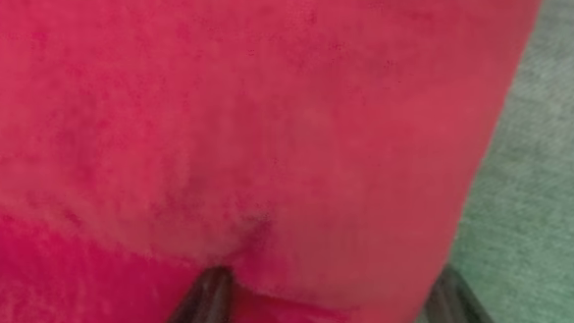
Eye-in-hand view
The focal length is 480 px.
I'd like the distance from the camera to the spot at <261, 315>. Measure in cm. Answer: 9.3
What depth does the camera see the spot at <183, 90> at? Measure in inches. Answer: 3.6
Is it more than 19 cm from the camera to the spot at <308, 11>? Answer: no
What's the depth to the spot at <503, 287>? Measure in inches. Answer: 3.3
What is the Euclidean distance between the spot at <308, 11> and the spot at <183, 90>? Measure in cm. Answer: 2.7
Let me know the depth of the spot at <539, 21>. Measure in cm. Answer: 8.2
